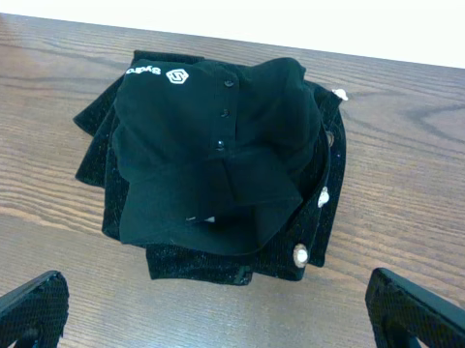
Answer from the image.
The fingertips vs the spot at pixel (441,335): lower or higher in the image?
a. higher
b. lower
a
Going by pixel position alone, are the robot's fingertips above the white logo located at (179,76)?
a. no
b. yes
a
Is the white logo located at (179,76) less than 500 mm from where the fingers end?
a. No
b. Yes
b
